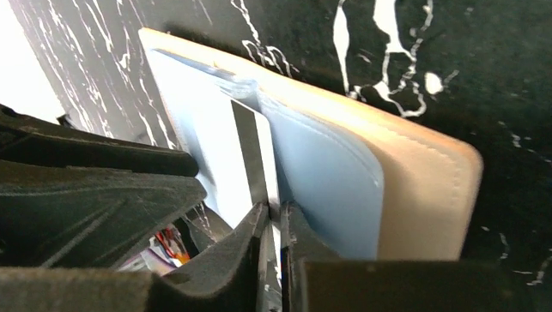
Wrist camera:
[request] What's the depth to point (1, 195)?
A: 10 in
B: 5 in
[reply] B
[request] Say which is more distant from the camera: point (187, 154) or point (327, 46).
A: point (327, 46)
B: point (187, 154)
[reply] B
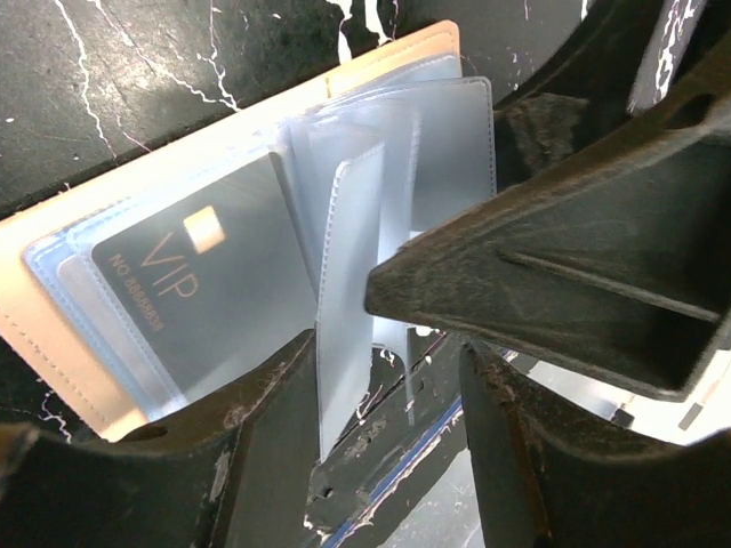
[request] What's the depth to point (727, 313)?
A: 4 in
B: 12 in
C: 20 in
D: 7 in
[reply] A
[request] Say which is more distant from the camera: point (33, 509) or point (462, 293).
A: point (33, 509)
B: point (462, 293)
[reply] B
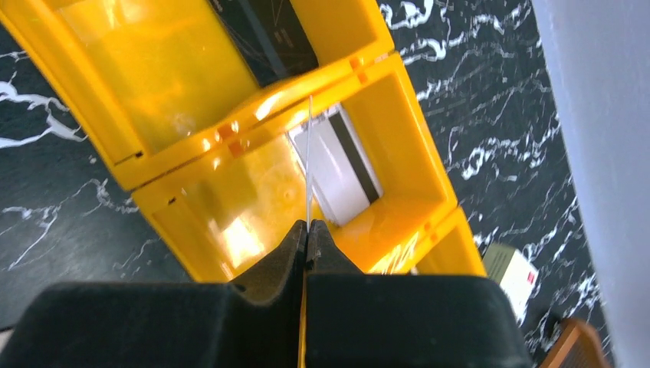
[request] What's the depth to point (313, 254)?
A: 4 in
B: 6 in
[reply] A
[request] Say which is more distant from the camera: point (595, 165) or point (330, 38).
A: point (330, 38)
B: point (595, 165)
[reply] B
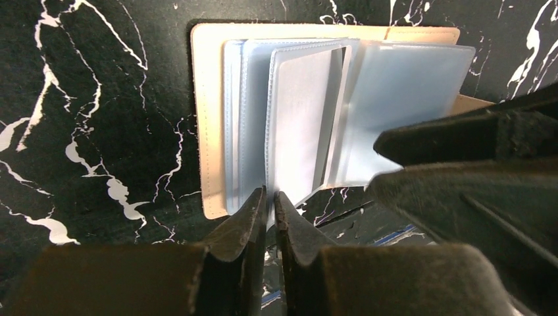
[request] What's the depth to point (514, 191)?
A: 4 in
B: 2 in
[reply] A
[request] Say which is more distant from the camera: point (215, 224) or point (93, 117).
A: point (215, 224)
B: point (93, 117)
[reply] A
